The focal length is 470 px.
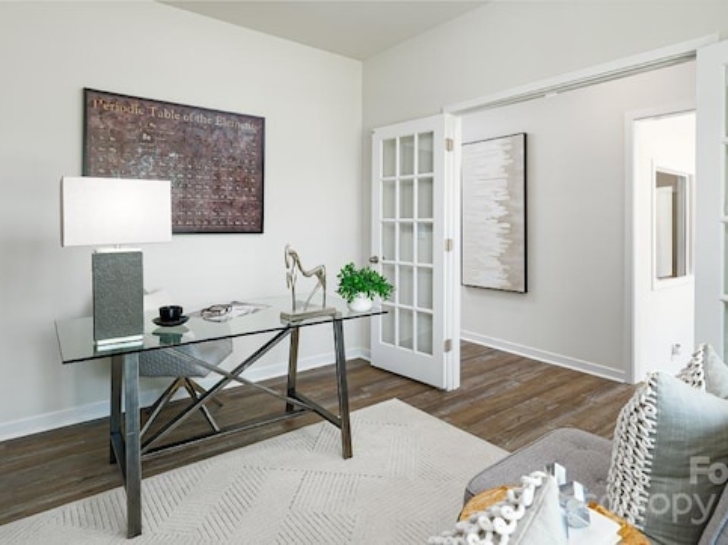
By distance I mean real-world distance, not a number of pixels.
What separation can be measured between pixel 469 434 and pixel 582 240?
218 centimetres

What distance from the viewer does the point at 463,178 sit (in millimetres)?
5025

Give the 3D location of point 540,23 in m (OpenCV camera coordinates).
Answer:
(1.07, -1.51, 2.87)

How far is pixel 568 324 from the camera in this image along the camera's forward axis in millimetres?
4163

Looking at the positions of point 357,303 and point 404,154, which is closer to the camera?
point 357,303

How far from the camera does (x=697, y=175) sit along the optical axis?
2.14m

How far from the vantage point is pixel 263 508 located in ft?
6.78

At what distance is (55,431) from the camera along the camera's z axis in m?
2.85

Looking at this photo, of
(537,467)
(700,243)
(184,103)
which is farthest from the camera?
(184,103)

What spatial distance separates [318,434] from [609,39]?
107 inches

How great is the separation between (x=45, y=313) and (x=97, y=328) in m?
1.22

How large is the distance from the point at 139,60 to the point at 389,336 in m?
2.74

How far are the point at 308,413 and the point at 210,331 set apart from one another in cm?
94

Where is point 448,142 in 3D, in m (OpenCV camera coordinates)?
(0.62, -0.95, 3.46)

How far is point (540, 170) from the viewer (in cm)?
435

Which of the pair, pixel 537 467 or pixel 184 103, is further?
pixel 184 103

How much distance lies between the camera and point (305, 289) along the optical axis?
13.0 ft

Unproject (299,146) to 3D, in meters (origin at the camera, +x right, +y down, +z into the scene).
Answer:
(-0.53, -1.04, 3.89)

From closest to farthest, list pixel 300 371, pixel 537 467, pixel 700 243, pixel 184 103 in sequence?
1. pixel 537 467
2. pixel 700 243
3. pixel 184 103
4. pixel 300 371

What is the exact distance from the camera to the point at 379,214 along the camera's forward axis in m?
4.00

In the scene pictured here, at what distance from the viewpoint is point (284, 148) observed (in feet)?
12.5

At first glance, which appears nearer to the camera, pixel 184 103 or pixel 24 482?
pixel 24 482

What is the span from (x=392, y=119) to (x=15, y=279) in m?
2.89
